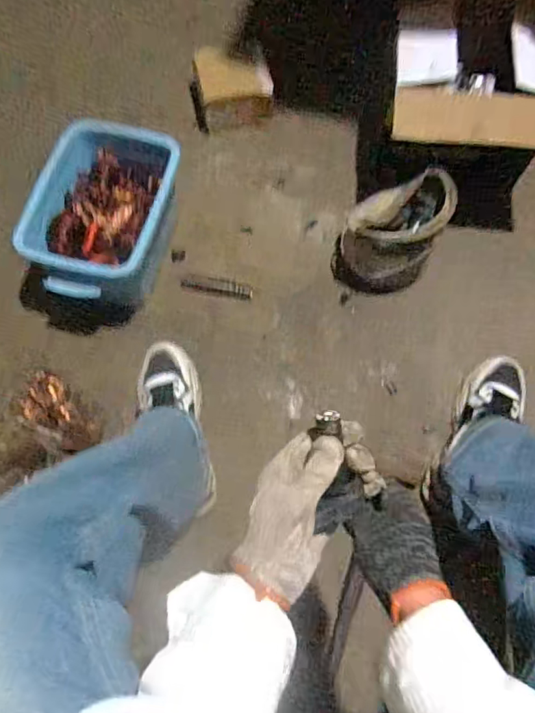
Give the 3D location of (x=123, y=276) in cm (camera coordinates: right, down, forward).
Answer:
(-22.0, -12.3, 79.0)

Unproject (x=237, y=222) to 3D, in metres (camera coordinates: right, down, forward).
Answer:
(-0.055, -0.251, 0.967)

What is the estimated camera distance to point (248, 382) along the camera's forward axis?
0.854 meters

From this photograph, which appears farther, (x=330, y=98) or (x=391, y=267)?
(x=330, y=98)

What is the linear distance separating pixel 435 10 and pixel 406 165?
0.766 feet

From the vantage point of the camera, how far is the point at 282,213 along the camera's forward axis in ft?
3.179

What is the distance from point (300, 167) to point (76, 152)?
409 millimetres

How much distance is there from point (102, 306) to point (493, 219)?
0.691 meters

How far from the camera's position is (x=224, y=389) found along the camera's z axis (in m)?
0.852

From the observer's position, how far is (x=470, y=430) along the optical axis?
2.375 ft

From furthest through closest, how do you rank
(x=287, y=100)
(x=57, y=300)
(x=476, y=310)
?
(x=287, y=100) > (x=476, y=310) > (x=57, y=300)

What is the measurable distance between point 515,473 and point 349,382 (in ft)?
0.981

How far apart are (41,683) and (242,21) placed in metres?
1.037

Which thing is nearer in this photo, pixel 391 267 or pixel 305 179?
pixel 391 267

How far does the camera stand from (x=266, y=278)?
3.016 feet

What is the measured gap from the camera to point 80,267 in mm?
775

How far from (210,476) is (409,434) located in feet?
1.048

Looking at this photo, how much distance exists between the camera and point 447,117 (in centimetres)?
78.4

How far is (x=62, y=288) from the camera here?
78.6cm

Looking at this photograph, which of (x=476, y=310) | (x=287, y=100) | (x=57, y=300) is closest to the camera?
(x=57, y=300)

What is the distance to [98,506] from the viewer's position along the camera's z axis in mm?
468

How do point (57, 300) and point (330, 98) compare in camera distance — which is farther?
point (330, 98)

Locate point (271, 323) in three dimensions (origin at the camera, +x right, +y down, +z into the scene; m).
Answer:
(0.007, -0.058, 0.890)
